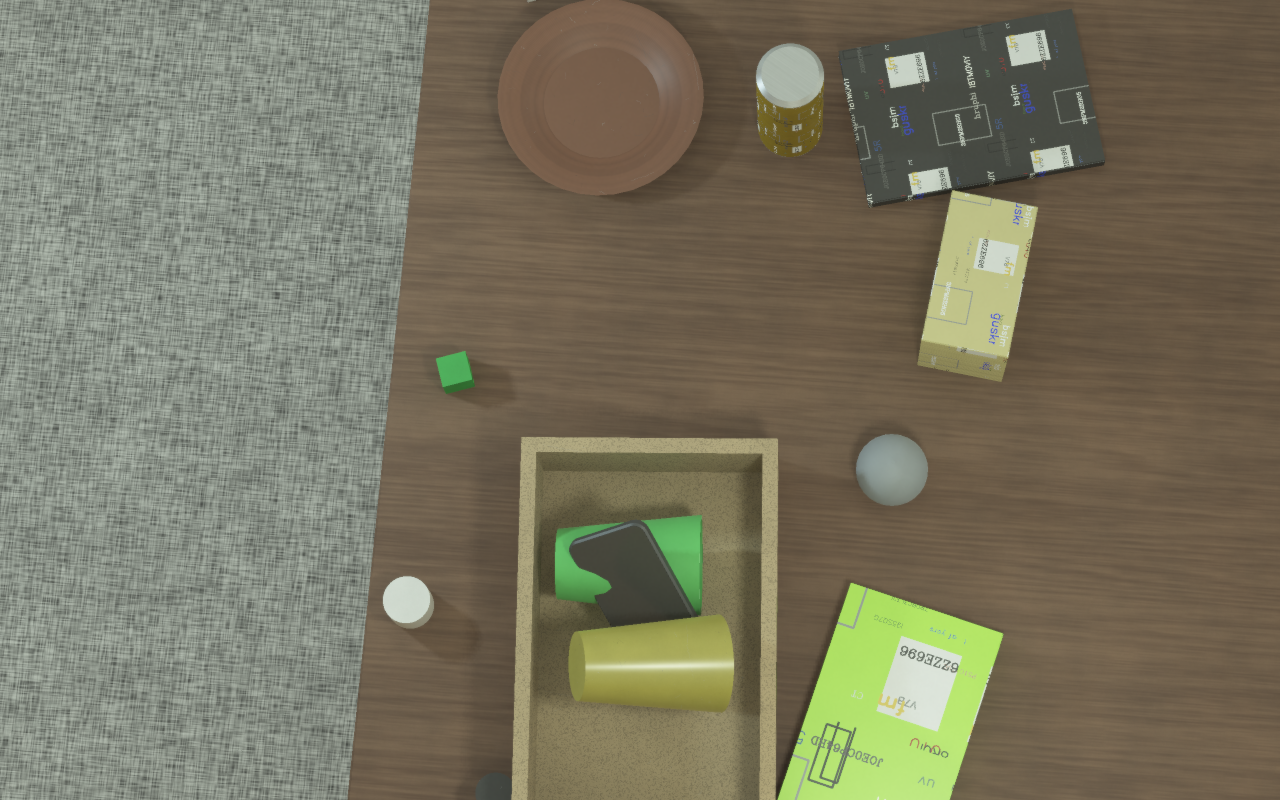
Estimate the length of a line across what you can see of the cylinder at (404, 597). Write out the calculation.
True size ~ 4.2 cm
Edges: (392, 581), (424, 623)
Apparent size = sqrt((424 - 392)**2 + (623 - 581)**2) = 53 px
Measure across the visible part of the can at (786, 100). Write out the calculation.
True size ~ 5.1 cm
Edges: (757, 100), (822, 100)
Apparent size = 822 - 757 = 65 px
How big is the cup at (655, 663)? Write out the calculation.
True size ~ 12.4 cm
Edges: (568, 663), (733, 663)
Apparent size = 733 - 568 = 165 px
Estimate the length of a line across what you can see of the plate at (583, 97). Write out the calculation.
True size ~ 16.8 cm
Edges: (498, 97), (703, 97)
Apparent size = 703 - 498 = 205 px
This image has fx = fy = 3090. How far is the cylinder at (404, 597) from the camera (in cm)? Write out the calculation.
Depth = focal length * true size / apparent size = 3090 * 4.2 / 53 = 244.9 cm
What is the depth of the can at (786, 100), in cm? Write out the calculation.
Depth = focal length * true size / apparent size = 3090 * 5.1 / 65 = 242.4 cm
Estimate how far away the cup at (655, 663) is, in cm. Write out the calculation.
Depth = focal length * true size / apparent size = 3090 * 12.4 / 165 = 232.2 cm
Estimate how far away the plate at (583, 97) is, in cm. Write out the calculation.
Depth = focal length * true size / apparent size = 3090 * 16.8 / 205 = 253.2 cm
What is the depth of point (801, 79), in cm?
240.2
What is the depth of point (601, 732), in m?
2.425
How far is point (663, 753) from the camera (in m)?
2.418
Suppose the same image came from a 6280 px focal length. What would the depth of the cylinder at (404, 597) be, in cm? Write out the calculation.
Depth = focal length * true size / apparent size = 6280 * 4.2 / 53 = 497.7 cm
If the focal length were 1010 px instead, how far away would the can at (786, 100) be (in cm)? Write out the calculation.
Depth = focal length * true size / apparent size = 1010 * 5.1 / 65 = 79.2 cm
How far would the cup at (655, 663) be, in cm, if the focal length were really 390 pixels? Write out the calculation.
Depth = focal length * true size / apparent size = 390 * 12.4 / 165 = 29.3 cm
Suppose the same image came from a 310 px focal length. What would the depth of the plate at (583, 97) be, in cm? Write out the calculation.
Depth = focal length * true size / apparent size = 310 * 16.8 / 205 = 25.4 cm
